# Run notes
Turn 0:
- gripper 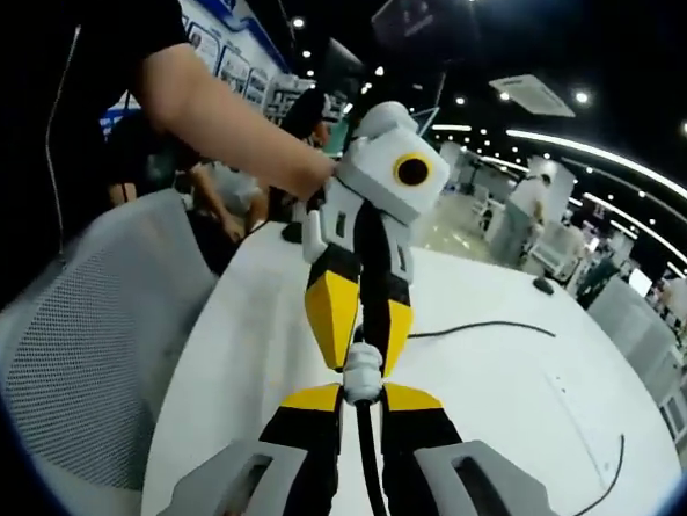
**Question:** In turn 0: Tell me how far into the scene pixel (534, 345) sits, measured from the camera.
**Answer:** Approximately 14.9 in.

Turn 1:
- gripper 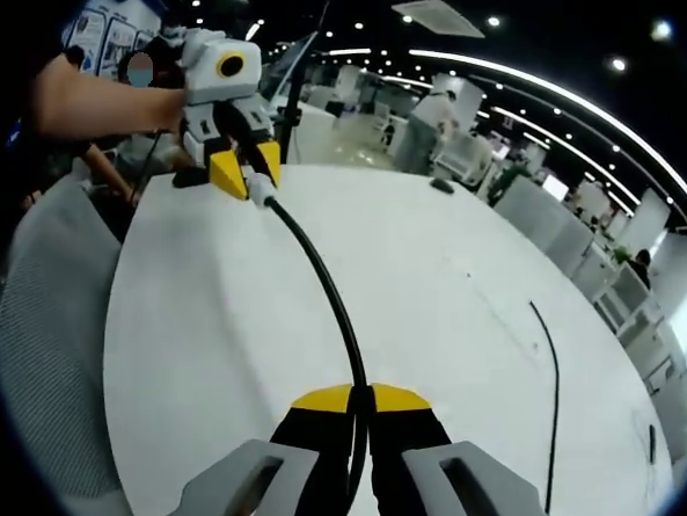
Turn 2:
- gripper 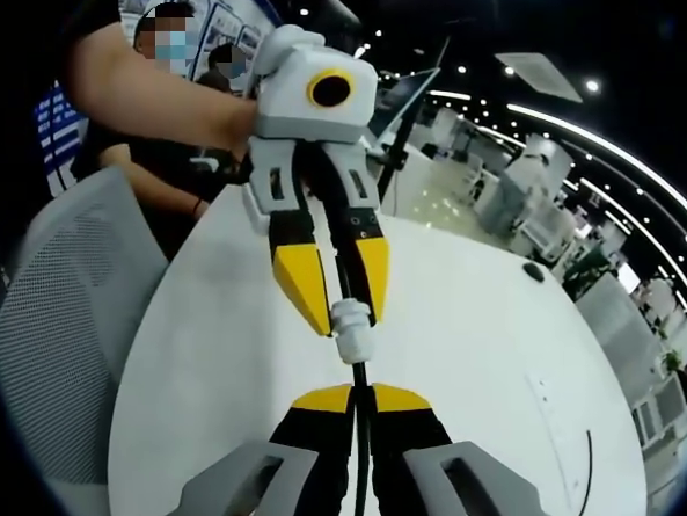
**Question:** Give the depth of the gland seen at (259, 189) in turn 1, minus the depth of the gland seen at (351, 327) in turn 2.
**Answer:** 2.4 in.

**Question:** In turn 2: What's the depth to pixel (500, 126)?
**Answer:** Approximately 176.1 in.

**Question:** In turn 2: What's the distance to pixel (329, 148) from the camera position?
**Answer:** Approximately 6.5 in.

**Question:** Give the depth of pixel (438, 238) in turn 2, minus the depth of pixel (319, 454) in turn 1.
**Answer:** 22.3 in.

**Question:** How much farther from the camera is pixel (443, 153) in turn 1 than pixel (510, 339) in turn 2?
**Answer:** 110.5 in.

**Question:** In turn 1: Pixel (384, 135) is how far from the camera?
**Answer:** Approximately 182.4 in.

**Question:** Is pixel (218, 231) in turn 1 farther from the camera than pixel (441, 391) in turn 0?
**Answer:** Yes.

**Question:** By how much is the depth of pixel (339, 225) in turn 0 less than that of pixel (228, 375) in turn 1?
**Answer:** 1.5 in.

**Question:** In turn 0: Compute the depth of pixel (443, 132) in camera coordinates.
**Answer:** Approximately 200.5 in.

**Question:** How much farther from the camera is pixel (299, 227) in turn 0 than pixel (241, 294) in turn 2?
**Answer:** 11.2 in.

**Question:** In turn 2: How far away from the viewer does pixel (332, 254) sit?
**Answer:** Approximately 16.4 in.

